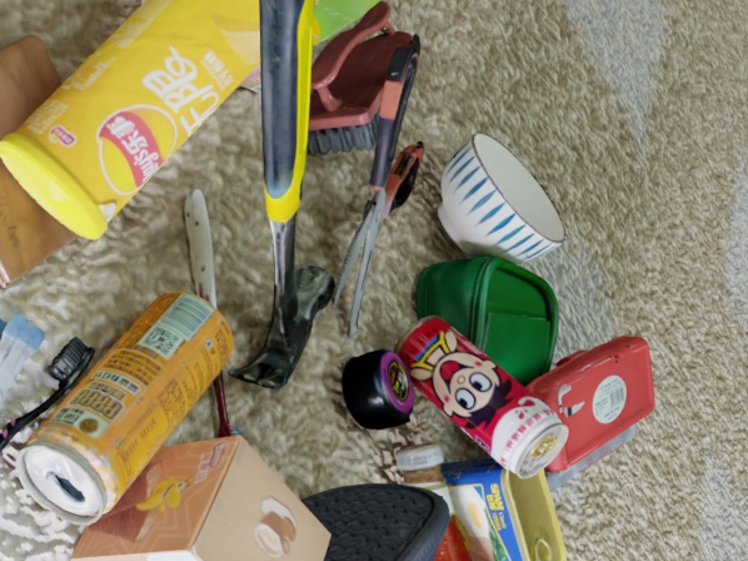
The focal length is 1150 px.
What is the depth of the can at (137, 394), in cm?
64.3
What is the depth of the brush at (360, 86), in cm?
87.3
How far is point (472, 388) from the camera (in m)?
0.818
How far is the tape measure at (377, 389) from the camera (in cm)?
83.5
